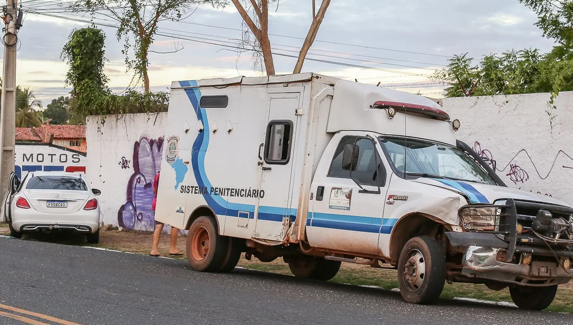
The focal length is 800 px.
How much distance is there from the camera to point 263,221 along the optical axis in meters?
11.2

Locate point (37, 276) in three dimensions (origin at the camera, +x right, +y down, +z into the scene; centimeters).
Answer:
(-327, 149, 1050)

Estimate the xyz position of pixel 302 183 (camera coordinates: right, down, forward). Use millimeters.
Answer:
(207, 274, 10635)

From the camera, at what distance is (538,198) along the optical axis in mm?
9082

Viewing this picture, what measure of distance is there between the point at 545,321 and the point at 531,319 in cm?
17

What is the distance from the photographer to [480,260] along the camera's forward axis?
8.51m

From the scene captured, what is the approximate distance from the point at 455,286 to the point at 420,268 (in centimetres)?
295

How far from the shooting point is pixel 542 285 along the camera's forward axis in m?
8.92

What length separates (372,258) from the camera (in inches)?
390

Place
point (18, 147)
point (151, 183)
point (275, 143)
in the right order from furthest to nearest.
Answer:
point (18, 147) > point (151, 183) > point (275, 143)

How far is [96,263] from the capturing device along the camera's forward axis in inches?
489

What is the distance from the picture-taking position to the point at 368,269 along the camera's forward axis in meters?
13.9

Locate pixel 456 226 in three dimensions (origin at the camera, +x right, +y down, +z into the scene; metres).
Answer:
(1.86, 0.70, 8.72)

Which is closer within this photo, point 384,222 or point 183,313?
point 183,313

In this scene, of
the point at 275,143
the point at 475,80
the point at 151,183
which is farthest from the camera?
the point at 151,183

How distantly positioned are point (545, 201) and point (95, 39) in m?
16.9

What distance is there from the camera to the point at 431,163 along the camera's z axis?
1000 cm

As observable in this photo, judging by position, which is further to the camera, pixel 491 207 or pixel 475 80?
pixel 475 80

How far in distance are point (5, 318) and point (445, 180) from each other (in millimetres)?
5088

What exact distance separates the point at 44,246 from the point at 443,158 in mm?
8275

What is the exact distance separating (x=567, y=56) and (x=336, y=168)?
10.4 m

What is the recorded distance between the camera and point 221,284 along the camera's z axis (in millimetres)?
10498

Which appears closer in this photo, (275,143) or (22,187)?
(275,143)
